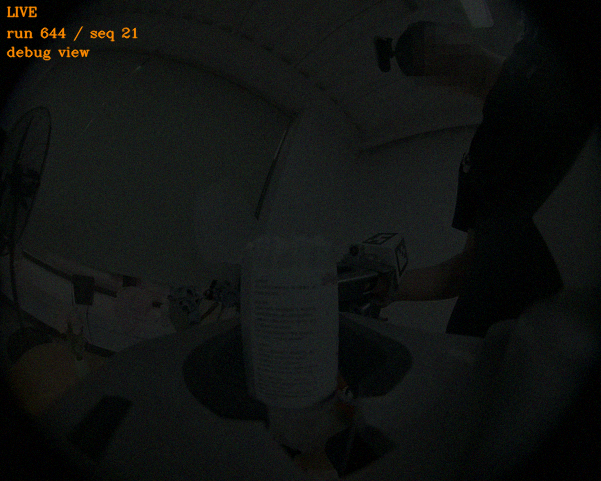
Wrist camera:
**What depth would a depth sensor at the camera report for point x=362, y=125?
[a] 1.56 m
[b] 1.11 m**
[a]

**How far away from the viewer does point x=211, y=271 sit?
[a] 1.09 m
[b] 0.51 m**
[a]

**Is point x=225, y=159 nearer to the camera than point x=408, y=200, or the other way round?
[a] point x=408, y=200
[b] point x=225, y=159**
[b]

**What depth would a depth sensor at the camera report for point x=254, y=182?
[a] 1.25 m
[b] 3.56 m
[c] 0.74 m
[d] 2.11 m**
[a]

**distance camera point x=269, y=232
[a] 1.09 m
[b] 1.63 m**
[a]

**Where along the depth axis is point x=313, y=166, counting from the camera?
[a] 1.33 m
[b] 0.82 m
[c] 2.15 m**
[a]

